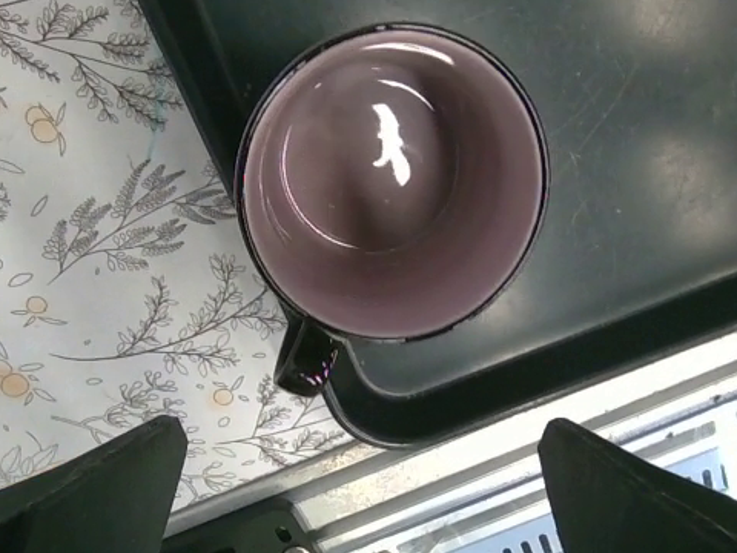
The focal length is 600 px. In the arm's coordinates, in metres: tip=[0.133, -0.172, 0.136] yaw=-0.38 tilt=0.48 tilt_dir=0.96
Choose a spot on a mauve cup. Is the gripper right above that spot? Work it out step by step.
Mauve cup: pixel (393, 169)
Spot straight below the gripper: (343, 344)
Gap right in the picture ≈ 0.027 m
Gap up in the picture ≈ 0.049 m
Picture right, in the arm's axes = (cos(yaw), sin(yaw)) = (cos(-0.38), sin(-0.38)) = (0.929, -0.371)
Picture up, in the arm's axes = (-sin(yaw), cos(yaw)) = (0.371, 0.929)
Move = gap right × picture right + gap up × picture up = 0.027 × (0.929, -0.371) + 0.049 × (0.371, 0.929) = (0.043, 0.036) m
Goal = tip + move = (0.133, -0.172) + (0.043, 0.036) = (0.176, -0.136) m
Distance to move = √(0.043² + 0.036²) = 0.056 m
Lined up (within 0.02 m)? 0.056 ≥ 0.02, so no
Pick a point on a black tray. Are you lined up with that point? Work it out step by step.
Black tray: pixel (697, 100)
Spot straight below the gripper: (343, 344)
Gap right in the picture ≈ 0.156 m
Gap up in the picture ≈ 0.078 m
Picture right, in the arm's axes = (cos(yaw), sin(yaw)) = (cos(-0.38), sin(-0.38)) = (0.929, -0.371)
Picture up, in the arm's axes = (-sin(yaw), cos(yaw)) = (0.371, 0.929)
Move = gap right × picture right + gap up × picture up = 0.156 × (0.929, -0.371) + 0.078 × (0.371, 0.929) = (0.174, 0.015) m
Goal = tip + move = (0.133, -0.172) + (0.174, 0.015) = (0.307, -0.157) m
Distance to move = √(0.174² + 0.015²) = 0.175 m
Lined up (within 0.02 m)? 0.175 ≥ 0.02, so no
